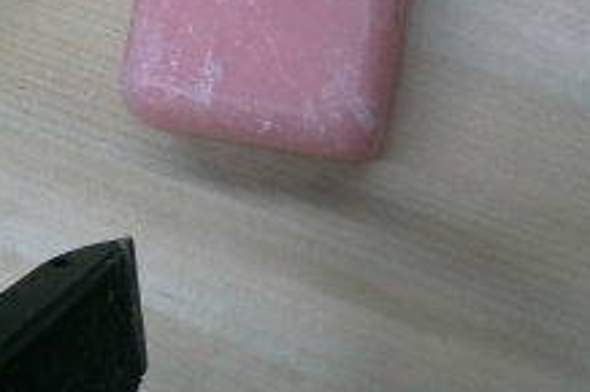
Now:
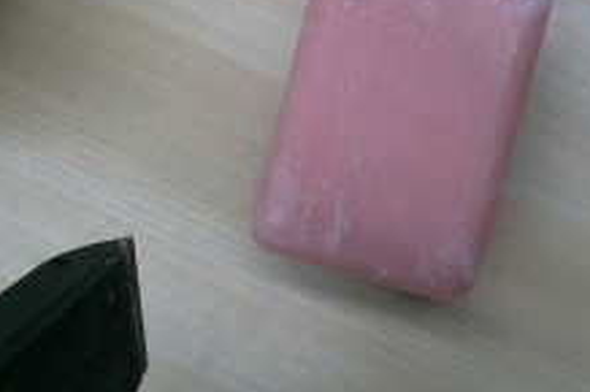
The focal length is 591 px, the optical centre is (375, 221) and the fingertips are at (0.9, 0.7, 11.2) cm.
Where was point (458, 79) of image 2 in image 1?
out of view
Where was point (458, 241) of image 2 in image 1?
[346, 78]
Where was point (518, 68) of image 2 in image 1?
out of view
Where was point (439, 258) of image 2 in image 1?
[326, 99]
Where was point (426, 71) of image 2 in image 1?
out of view
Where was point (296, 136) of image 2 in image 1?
out of view
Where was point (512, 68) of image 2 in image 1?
out of view
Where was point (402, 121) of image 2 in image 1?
out of view
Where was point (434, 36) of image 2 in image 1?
out of view
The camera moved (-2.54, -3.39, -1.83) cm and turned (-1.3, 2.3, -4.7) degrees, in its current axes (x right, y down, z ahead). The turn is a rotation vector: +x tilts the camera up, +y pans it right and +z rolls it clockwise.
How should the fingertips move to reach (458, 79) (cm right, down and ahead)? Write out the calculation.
Same point in image 1: out of view, so can't triangulate
Depth by eye ≈ 12.5 cm
Right of the camera = (x − centre x) × depth / focal length = (458 − 375) × 12.5 / 591 = 1.8 cm
Down from the camera = (y − centre y) × depth / focal length = (79 − 221) × 12.5 / 591 = -3.0 cm
From the fingertips = (right, down, depth) − fingertips = (1.8, -3.0, 12.5) − (0.9, 0.7, 11.2) = (0.9, -3.7, 1.3) cm
Would closing now pinch that exact spot? no
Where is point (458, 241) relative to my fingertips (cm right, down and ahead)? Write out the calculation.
Same point in image 1: (346, 78)
Lens distortion: small
Without the rotation = (346, 78) rotated by (1.3, -2.3, 4.7) degrees = (334, 60)
Parallax in y = 60 − 241 = -181 px
Pixels from centre = 60 − 221 = -161 px
Depth = (focal length × move down − pixels from centre × move ahead) / parallax = (591 × (-3.39) − (-161) × (-1.83)) / (-181) = (-2003.49 − 294.63) / (-181) = -2298.12 / (-181) = 12.7 cm
Right of the camera = (x − centre x) × depth / focal length = (458 − 375) × 12.7 / 591 = 1.8 cm
Down from the camera = (y − centre y) × depth / focal length = (241 − 221) × 12.7 / 591 = 0.4 cm
From the fingertips = (right, down, depth) − fingertips = (1.8, 0.4, 12.7) − (0.9, 0.7, 11.2) = (0.9, -0.3, 1.5) cm
Would closing now pinch that exact spot? maybe
